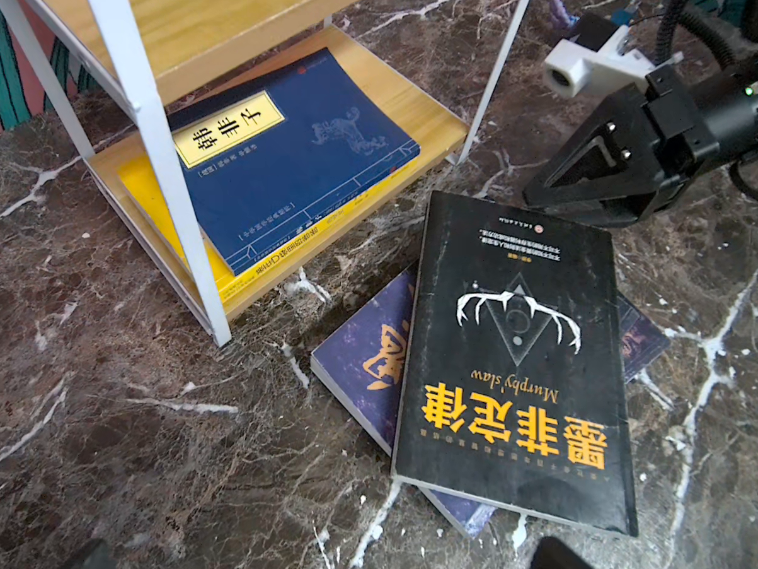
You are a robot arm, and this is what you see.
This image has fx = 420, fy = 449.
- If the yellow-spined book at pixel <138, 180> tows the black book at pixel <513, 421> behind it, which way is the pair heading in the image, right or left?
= left
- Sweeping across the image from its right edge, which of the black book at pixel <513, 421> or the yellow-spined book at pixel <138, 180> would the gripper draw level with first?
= the black book
